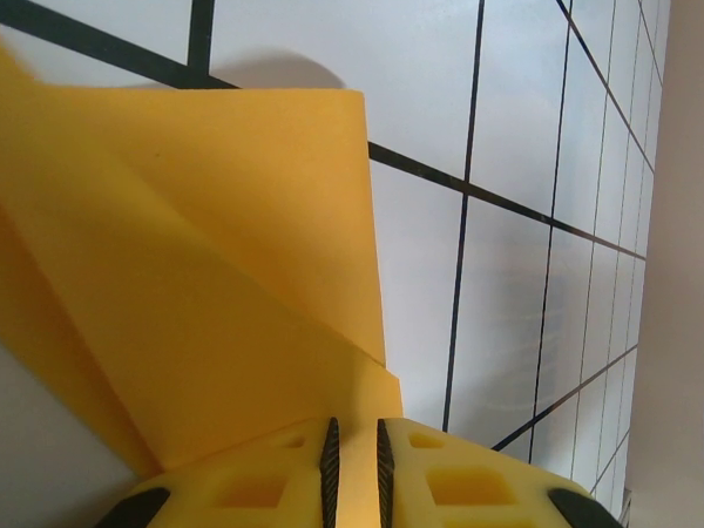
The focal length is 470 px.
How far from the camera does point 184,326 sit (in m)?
0.071

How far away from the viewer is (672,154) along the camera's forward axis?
1.876 feet

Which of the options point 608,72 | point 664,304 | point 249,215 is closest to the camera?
point 249,215

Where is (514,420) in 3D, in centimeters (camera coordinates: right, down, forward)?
(7.3, 7.1, 20.8)

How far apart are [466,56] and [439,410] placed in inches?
4.43

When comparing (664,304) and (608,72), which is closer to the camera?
(608,72)

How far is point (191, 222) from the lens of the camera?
71 mm

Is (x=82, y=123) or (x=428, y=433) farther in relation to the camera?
(x=428, y=433)

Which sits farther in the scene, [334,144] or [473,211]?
[473,211]

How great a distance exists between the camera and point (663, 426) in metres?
0.575

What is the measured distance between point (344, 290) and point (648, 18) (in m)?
0.475

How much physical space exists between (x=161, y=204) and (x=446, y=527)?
58 mm

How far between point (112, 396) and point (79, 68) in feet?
0.145

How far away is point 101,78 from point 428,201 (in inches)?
3.59

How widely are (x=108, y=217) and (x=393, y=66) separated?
0.266ft

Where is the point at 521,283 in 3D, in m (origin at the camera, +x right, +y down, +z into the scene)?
(0.074, 0.008, 0.201)

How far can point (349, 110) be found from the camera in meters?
0.096

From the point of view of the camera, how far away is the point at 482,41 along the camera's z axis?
0.505ft

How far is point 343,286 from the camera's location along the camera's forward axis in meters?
0.099

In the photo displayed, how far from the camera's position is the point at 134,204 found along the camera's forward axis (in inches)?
2.53

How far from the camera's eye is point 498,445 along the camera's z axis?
19.4 cm

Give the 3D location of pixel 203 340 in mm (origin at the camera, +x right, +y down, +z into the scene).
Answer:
(-24, 12, 73)

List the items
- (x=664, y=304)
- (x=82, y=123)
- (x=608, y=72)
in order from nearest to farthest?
(x=82, y=123) < (x=608, y=72) < (x=664, y=304)
